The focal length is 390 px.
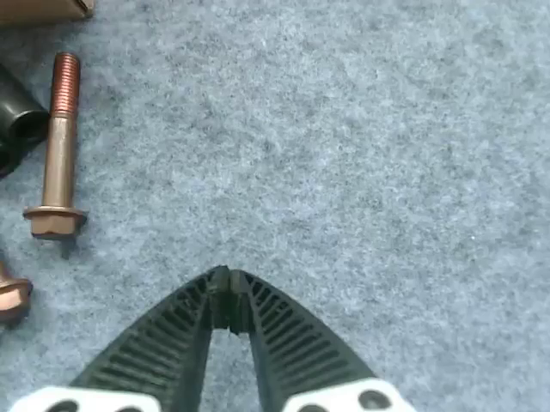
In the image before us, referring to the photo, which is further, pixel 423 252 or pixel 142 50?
pixel 142 50

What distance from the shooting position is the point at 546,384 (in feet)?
0.408

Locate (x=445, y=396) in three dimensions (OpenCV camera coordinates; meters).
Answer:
(0.057, 0.064, 0.127)

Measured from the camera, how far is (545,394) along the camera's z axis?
0.124 m

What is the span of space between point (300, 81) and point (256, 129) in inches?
0.99

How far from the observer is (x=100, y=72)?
16.0 cm

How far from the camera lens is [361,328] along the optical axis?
13.4cm

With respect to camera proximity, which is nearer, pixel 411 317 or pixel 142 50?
pixel 411 317

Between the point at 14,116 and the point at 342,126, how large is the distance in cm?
11.9

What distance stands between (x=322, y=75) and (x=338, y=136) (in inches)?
0.97

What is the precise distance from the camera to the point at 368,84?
0.485ft

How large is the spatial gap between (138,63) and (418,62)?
0.109m

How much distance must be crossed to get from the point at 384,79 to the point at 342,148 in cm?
3.1

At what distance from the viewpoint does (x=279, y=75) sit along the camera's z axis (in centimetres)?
15.2

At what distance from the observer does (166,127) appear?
0.501 feet

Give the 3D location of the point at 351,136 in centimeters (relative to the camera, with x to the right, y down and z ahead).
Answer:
(3.0, -2.3, 14.5)

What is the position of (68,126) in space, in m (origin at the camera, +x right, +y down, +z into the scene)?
(-0.076, -0.027, 0.148)

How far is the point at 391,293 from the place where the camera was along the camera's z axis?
0.135 meters

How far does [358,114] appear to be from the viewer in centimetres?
14.6

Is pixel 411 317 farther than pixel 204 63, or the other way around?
pixel 204 63

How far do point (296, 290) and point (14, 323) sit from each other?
0.106 meters
